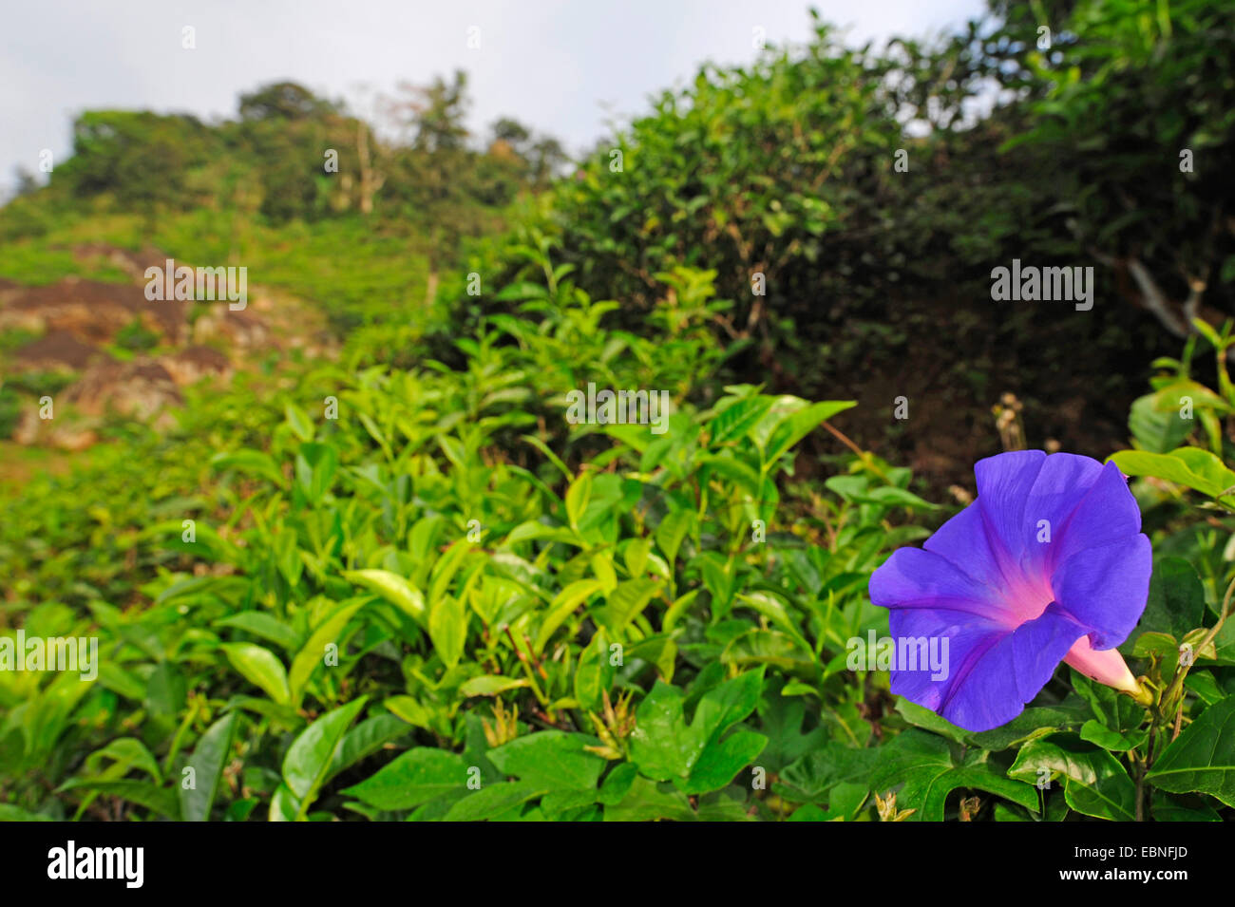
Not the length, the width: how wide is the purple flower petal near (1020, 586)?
~0.080 m

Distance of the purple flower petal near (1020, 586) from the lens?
~0.219 m

